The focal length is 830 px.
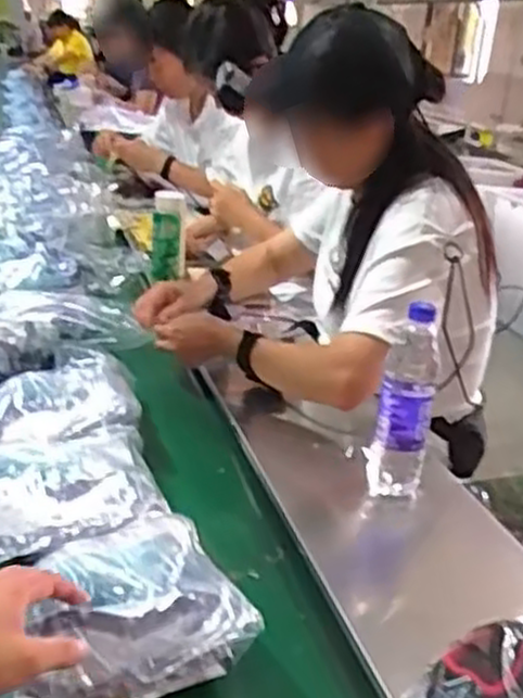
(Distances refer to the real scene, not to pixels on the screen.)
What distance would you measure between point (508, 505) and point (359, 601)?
0.379 metres

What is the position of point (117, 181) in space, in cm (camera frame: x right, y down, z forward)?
(-42.7, -49.7, 265.1)

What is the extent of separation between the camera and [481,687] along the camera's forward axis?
55.9 cm

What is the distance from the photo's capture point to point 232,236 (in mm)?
2054

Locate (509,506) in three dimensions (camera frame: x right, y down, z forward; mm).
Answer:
(390, 246, 1253)

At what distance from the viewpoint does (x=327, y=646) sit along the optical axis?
765 millimetres

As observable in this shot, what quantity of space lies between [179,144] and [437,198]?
5.714 feet

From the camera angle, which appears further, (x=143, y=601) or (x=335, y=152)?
(x=335, y=152)

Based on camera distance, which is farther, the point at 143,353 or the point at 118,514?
the point at 143,353

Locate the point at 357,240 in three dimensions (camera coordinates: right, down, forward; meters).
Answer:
(0.148, -0.162, 1.278)

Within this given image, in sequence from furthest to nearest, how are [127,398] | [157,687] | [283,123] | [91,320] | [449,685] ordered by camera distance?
[91,320]
[283,123]
[127,398]
[157,687]
[449,685]

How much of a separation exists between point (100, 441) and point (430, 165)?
0.623m

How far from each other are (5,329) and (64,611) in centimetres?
65.7

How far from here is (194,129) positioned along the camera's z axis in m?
2.699

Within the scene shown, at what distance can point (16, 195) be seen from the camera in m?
2.339

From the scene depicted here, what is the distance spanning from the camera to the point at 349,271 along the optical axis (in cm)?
129.3

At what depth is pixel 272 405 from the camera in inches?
49.79

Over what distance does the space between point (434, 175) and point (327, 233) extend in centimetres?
29.1

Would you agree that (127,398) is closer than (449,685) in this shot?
No

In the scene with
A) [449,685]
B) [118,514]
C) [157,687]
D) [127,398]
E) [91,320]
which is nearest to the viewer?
[449,685]

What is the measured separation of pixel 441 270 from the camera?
1.164m

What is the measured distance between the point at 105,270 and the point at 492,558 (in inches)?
44.86

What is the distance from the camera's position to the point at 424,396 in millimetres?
944
